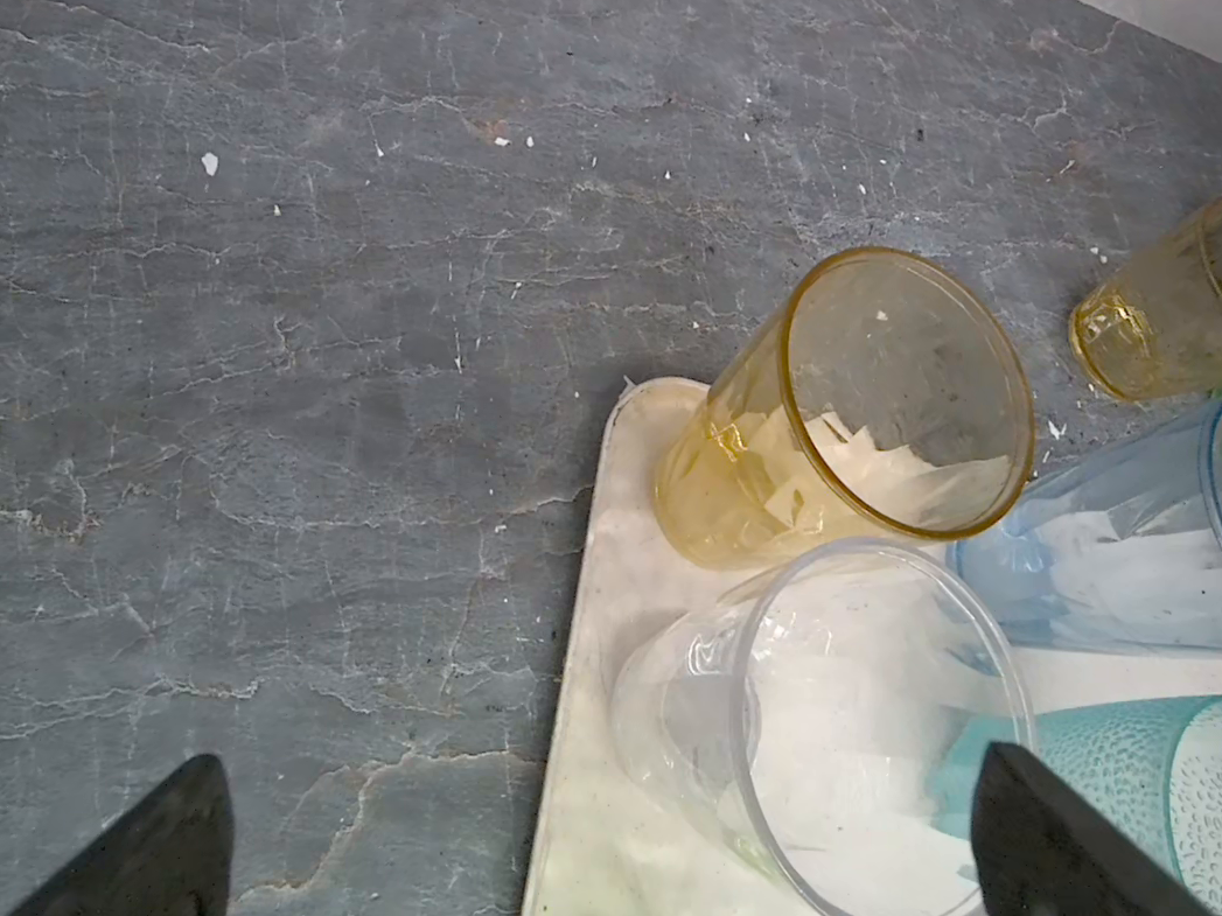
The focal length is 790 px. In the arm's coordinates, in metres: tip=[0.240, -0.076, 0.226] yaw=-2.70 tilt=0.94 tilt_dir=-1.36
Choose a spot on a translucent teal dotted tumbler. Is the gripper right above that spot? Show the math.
Translucent teal dotted tumbler: pixel (1205, 775)
Where the gripper would land: (430, 774)
Gap right in the picture ≈ 0.219 m
Gap up in the picture ≈ -0.001 m
Picture right, in the arm's axes = (cos(yaw), sin(yaw)) = (cos(-2.70), sin(-2.70)) = (-0.904, -0.427)
Picture up, in the arm's axes = (-sin(yaw), cos(yaw)) = (0.427, -0.904)
Move = gap right × picture right + gap up × picture up = 0.219 × (-0.904, -0.427) + (-0.001) × (0.427, -0.904) = (-0.198, -0.093) m
New position = tip + move = (0.240, -0.076) + (-0.198, -0.093) = (0.042, -0.169) m
Distance to move = √((-0.198)² + (-0.093)²) = 0.219 m
Lined up (within 0.02 m)? 0.219 ≥ 0.02, so no
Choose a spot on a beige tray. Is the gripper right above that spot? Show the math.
Beige tray: pixel (628, 881)
Where the gripper would land: (430, 774)
Gap right in the picture ≈ 0.073 m
Gap up in the picture ≈ -0.033 m
Picture right, in the arm's axes = (cos(yaw), sin(yaw)) = (cos(-2.70), sin(-2.70)) = (-0.904, -0.427)
Picture up, in the arm's axes = (-sin(yaw), cos(yaw)) = (0.427, -0.904)
Move = gap right × picture right + gap up × picture up = 0.073 × (-0.904, -0.427) + (-0.033) × (0.427, -0.904) = (-0.080, -0.001) m
New position = tip + move = (0.240, -0.076) + (-0.080, -0.001) = (0.160, -0.077) m
Distance to move = √((-0.080)² + (-0.001)²) = 0.080 m
Lined up (within 0.02 m)? 0.080 ≥ 0.02, so no
